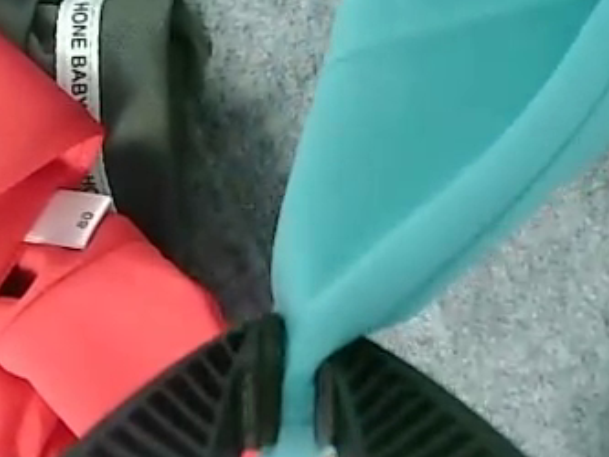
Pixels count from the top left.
depth reading for the point at x=149, y=276 = 0.16 m
depth reading for the dark garment at x=152, y=106 = 0.18 m
depth reading for the point at x=198, y=207 = 0.21 m
depth reading for the point at x=8, y=426 = 0.17 m
depth reading for the point at x=240, y=169 = 0.21 m
depth reading for the point at x=348, y=297 = 0.13 m
sensor-to-point at x=191, y=203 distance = 0.21 m
